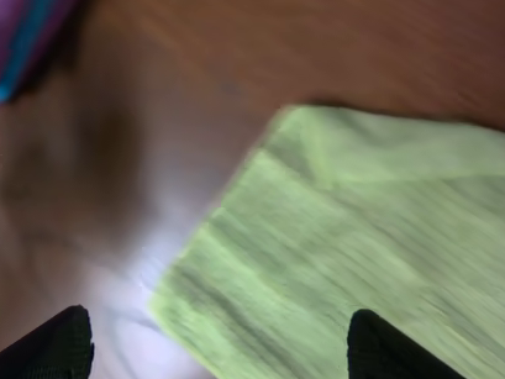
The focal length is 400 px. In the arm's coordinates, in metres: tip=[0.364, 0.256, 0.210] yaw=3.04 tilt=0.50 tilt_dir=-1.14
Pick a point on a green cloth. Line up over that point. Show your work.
Green cloth: pixel (431, 222)
Where the gripper would land: (296, 236)
Error right in the image ~ 0.093 m
Error up in the image ~ 0.013 m
Image right, in the arm's axes = (cos(yaw), sin(yaw)) = (cos(3.04), sin(3.04)) = (-0.995, 0.101)
Image up, in the arm's axes = (-sin(yaw), cos(yaw)) = (-0.101, -0.995)
Move = error right * image right + error up * image up = 0.093 * (-0.995, 0.101) + 0.013 * (-0.101, -0.995) = (-0.094, -0.004) m
New position = tip + move = (0.364, 0.256) + (-0.094, -0.004) = (0.270, 0.252) m
Distance to move = sqrt((-0.094)**2 + (-0.004)**2) = 0.094 m
Lined up already (within 0.02 m)? 0.094 >= 0.02, so no
